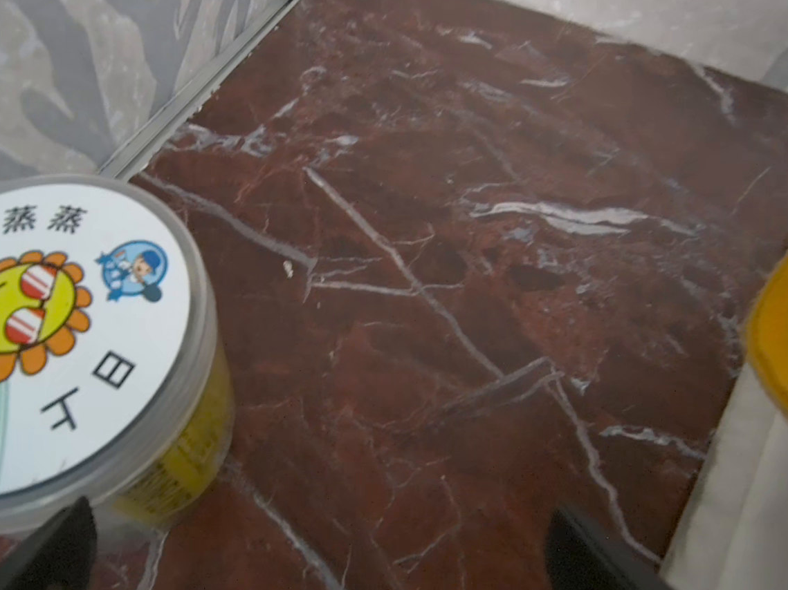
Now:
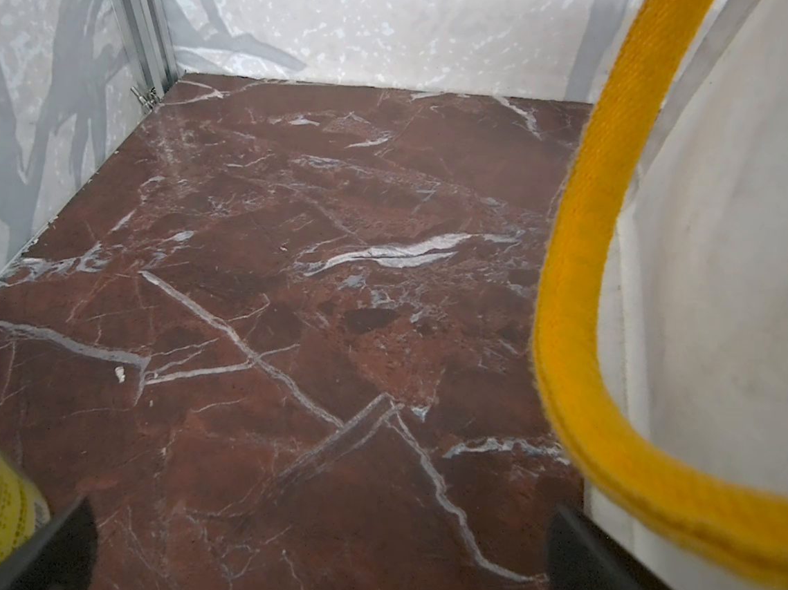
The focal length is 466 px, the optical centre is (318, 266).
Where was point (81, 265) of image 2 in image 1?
[246, 146]
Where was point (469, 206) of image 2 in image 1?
[648, 184]
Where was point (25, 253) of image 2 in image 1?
[191, 119]
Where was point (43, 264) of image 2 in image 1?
[209, 136]
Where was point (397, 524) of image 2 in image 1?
[550, 482]
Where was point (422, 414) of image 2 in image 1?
[581, 388]
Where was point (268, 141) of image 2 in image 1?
[435, 54]
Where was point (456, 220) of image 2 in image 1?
[633, 196]
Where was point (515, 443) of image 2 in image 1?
[671, 440]
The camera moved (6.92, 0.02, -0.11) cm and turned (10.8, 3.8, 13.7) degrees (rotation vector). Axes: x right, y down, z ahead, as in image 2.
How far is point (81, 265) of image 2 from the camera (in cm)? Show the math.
Same point in image 1: (246, 146)
Lens distortion: small, but non-square pixels can throw off triangulation
Depth ≈ 26.6 cm
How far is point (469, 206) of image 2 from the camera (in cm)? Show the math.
Same point in image 1: (648, 184)
Lens distortion: small
With the camera's turn undone = (648, 184) rotated by (-10.8, -3.8, -13.7) degrees = (579, 207)
Parallax in x = 579 - 469 = 110 px
Pixels from centre = 579 - 318 = 261 px
Depth = (focal length * move right - pixels from centre * move ahead) / parallax = (466 * 6.92 - 261 * (-0.11)) / 110 = (3224.72 - (-28.71)) / 110 = 3253.43 / 110 = 29.6 cm
